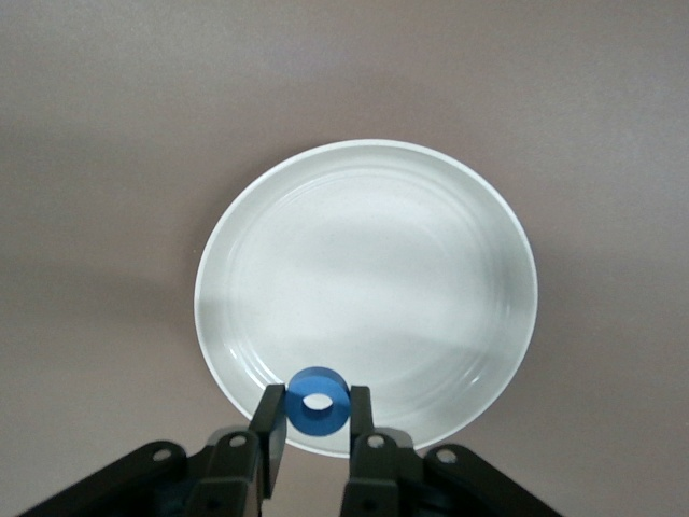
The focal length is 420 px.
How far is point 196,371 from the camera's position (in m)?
0.275

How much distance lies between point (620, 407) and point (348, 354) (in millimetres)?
202

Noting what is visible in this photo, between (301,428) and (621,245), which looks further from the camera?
(621,245)

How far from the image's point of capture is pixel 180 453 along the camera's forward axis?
11.3 centimetres

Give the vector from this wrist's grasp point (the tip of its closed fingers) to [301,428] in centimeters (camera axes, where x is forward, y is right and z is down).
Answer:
(-1.6, -0.5, 0.0)

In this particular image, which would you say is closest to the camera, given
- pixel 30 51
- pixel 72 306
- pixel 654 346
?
pixel 30 51

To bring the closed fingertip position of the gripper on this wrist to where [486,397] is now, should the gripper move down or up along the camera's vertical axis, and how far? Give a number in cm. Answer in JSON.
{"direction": "down", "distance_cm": 2.8}

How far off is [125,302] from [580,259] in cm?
29.0

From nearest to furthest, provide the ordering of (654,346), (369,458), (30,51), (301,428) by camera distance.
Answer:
(369,458), (301,428), (30,51), (654,346)

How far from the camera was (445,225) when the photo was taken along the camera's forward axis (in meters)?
0.247

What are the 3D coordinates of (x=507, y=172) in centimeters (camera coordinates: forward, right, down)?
(24.7, 9.5, -5.2)

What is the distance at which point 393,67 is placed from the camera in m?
0.229

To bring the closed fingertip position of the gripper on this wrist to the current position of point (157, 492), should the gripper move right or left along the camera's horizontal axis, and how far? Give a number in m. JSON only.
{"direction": "left", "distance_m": 0.036}

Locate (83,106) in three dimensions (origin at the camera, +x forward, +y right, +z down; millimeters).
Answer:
(228, -146, -85)

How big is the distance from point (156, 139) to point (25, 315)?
0.469ft

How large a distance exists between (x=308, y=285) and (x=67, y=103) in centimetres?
16.8

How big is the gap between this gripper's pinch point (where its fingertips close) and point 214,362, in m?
0.109

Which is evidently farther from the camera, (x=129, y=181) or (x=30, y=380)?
(x=30, y=380)

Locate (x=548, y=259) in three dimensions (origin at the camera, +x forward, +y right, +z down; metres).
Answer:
(0.263, 0.128, -0.001)

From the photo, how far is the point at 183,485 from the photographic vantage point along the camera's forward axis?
107 millimetres

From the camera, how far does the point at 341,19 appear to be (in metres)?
0.221

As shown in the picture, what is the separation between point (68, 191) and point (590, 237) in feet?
1.041

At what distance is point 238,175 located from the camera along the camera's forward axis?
0.792ft

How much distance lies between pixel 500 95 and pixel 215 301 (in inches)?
7.95

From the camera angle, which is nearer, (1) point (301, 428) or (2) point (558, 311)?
(1) point (301, 428)

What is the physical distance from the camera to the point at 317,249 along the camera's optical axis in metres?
0.250

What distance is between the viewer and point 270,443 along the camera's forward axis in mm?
129
